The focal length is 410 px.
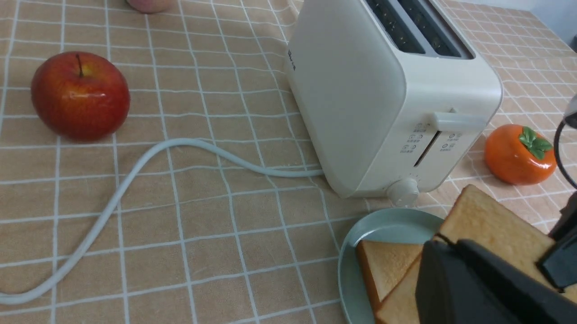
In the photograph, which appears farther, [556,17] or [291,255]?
[556,17]

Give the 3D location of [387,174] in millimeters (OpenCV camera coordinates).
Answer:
(92, 7, 390)

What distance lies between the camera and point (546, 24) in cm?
102.6

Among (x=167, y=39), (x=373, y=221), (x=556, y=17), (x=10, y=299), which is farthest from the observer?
(x=556, y=17)

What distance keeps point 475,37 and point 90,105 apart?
2.410 ft

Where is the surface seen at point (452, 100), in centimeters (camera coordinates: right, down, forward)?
(13.6, -5.6, 34.4)

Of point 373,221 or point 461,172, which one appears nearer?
point 373,221

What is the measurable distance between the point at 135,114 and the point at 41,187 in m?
0.117

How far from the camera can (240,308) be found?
1.092ft

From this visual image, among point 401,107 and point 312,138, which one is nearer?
point 401,107

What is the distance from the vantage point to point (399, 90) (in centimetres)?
32.2

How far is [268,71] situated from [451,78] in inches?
9.98

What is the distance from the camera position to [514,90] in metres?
0.707

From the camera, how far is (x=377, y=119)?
34.4 cm

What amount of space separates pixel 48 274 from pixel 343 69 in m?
0.295

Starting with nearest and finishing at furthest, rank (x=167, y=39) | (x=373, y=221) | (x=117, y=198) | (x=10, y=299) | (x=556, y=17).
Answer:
(x=10, y=299)
(x=117, y=198)
(x=373, y=221)
(x=167, y=39)
(x=556, y=17)

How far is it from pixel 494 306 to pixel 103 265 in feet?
0.987

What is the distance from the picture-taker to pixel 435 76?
338 mm

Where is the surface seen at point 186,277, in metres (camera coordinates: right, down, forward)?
(-0.085, 0.090, 0.333)

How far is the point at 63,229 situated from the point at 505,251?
32.9 cm

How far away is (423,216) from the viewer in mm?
428

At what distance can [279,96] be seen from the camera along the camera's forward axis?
50.5cm

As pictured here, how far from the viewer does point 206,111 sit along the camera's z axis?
453 mm
